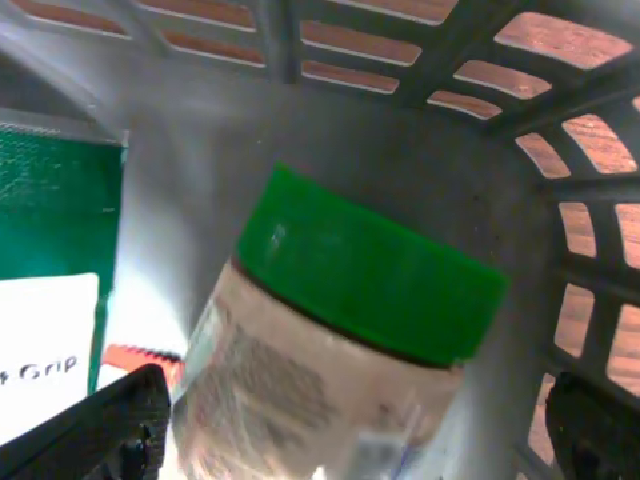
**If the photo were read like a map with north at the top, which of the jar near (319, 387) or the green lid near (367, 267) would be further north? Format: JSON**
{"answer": "the green lid"}

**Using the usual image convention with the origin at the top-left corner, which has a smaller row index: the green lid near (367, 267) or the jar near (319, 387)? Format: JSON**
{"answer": "the green lid"}

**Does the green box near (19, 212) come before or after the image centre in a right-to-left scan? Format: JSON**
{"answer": "after"}

